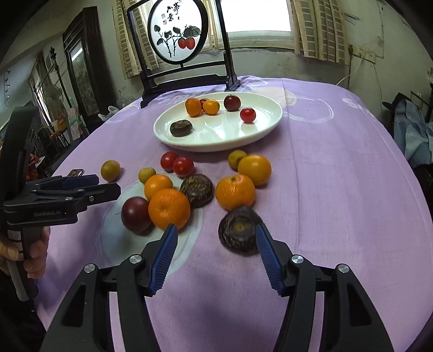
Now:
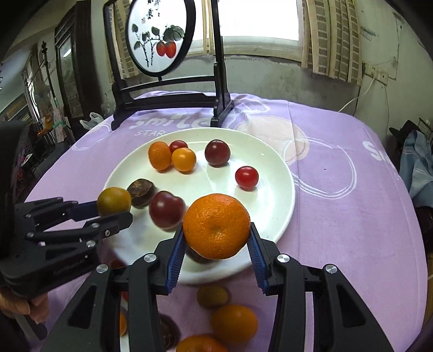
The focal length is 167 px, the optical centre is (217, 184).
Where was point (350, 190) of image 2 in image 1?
[328, 119]
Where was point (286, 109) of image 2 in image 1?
[281, 82]
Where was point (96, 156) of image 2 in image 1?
[133, 121]
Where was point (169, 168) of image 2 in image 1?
[200, 113]
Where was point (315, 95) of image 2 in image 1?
[310, 77]
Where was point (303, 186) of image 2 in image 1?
[291, 116]
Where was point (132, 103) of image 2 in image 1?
[157, 87]
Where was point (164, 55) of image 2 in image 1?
[185, 47]
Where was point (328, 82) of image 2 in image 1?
[320, 65]
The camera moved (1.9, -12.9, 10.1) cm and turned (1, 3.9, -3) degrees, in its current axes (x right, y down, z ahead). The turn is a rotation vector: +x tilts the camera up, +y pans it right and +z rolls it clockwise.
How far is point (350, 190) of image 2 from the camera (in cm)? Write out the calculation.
In image 1: (328, 119)
Lens distortion: too large to triangulate
Estimated depth ≈ 19.4 cm
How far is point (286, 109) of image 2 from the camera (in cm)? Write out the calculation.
In image 1: (281, 82)
Lens distortion: too large to triangulate
Estimated depth ≈ 37.3 cm
